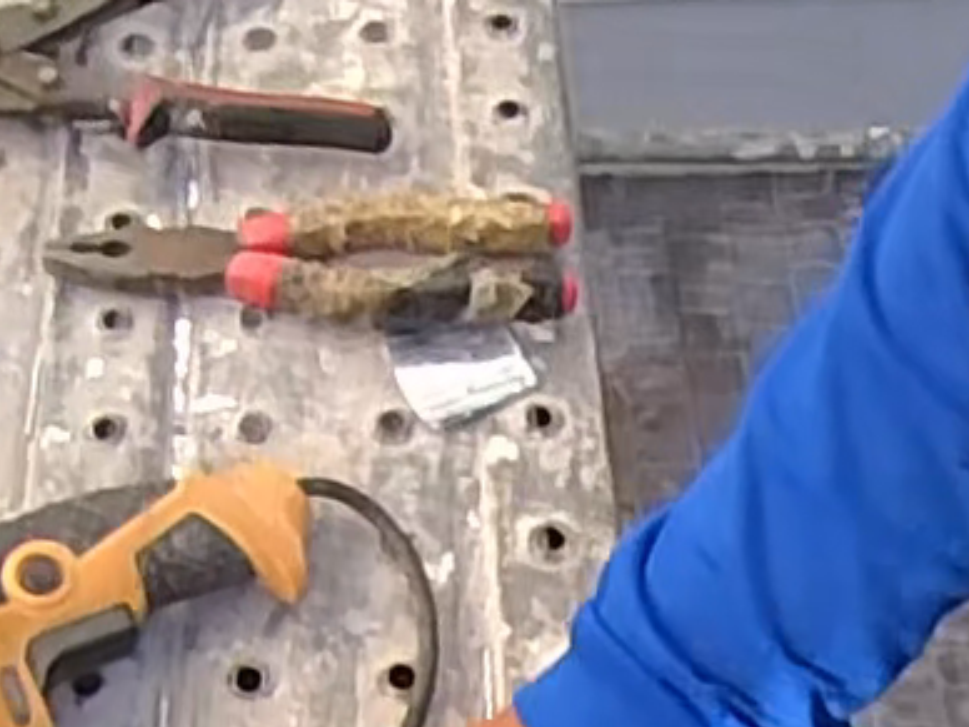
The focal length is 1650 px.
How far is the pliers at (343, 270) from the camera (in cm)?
61.5
